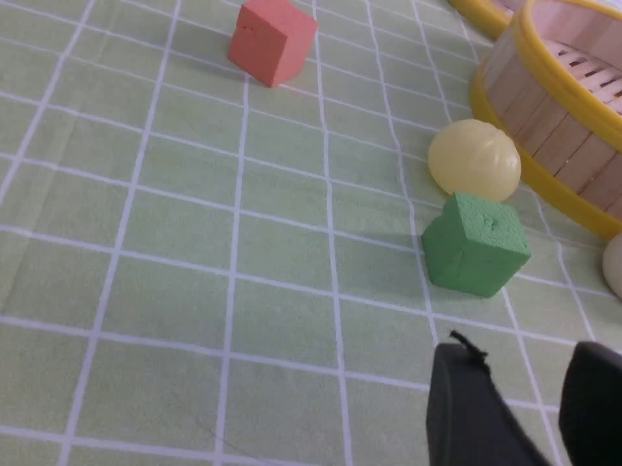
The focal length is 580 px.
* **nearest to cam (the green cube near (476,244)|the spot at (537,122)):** The green cube near (476,244)
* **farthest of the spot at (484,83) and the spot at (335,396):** The spot at (484,83)
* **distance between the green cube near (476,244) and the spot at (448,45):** 27 cm
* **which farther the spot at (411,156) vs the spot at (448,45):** The spot at (448,45)
